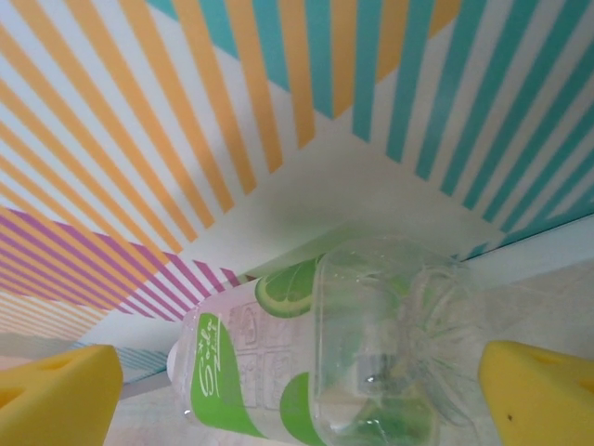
Which one's nearer, the surface at (56,57) or the surface at (477,198)? Answer: The surface at (56,57)
The surface at (315,264) or the surface at (173,424): which one is nearer the camera? Answer: The surface at (315,264)
What's the depth of the surface at (370,15) in this frame? Answer: Approximately 63 mm
does the surface at (261,32) sit further than 30 mm away from the lens Answer: Yes
What's the depth of the surface at (500,72) in this frame? Answer: Approximately 73 mm
